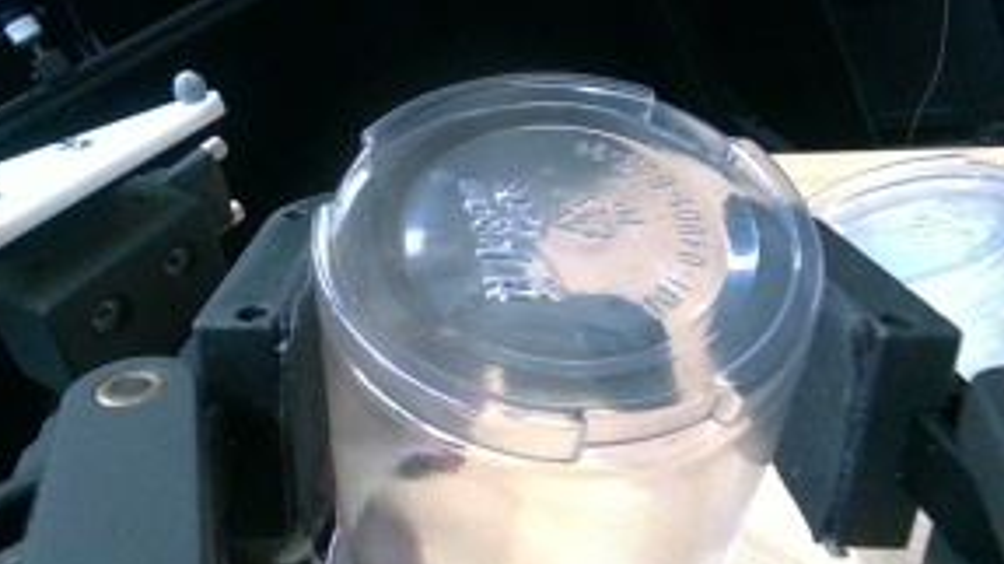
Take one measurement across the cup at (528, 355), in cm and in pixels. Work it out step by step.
Real size: about 4.7 cm
Endpoints: (327, 355), (802, 355)
Size in pixels = 802 - 327 = 475 px
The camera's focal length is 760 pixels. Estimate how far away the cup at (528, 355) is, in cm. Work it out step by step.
Distance = focal length * real size / size in pixels = 760 * 4.7 / 475 = 7.5 cm
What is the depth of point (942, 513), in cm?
6.9
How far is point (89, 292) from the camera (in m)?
0.158
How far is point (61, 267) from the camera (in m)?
0.159
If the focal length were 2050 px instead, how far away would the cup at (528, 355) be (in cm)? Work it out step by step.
Distance = focal length * real size / size in pixels = 2050 * 4.7 / 475 = 20.3 cm
